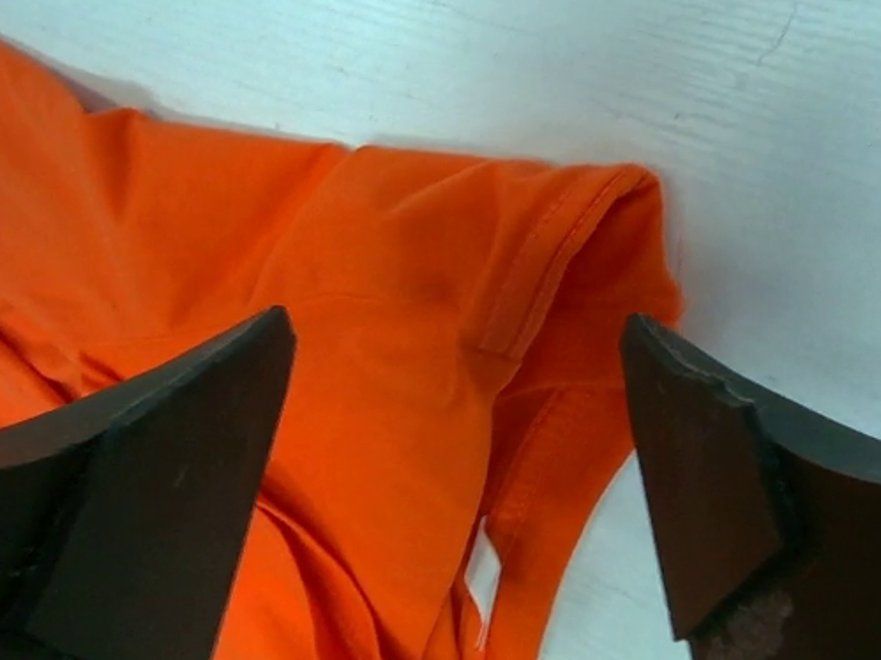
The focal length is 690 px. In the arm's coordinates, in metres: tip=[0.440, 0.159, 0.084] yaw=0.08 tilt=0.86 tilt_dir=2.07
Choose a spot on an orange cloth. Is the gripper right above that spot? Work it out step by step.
Orange cloth: pixel (458, 293)
Spot straight below the gripper: (528, 295)
Offset right in the image ≈ -0.025 m
Offset up in the image ≈ -0.003 m
Image right, in the arm's axes = (cos(yaw), sin(yaw)) = (cos(0.08), sin(0.08)) = (0.997, 0.080)
Image up, in the arm's axes = (-sin(yaw), cos(yaw)) = (-0.080, 0.997)
Move = offset right · image right + offset up · image up = -0.025 · (0.997, 0.080) + (-0.003) · (-0.080, 0.997) = (-0.025, -0.005) m
Target = tip + move = (0.440, 0.159) + (-0.025, -0.005) = (0.415, 0.154) m
Distance to move = √((-0.025)² + (-0.005)²) = 0.025 m
Lined up (within 0.02 m)? 0.025 ≥ 0.02, so no
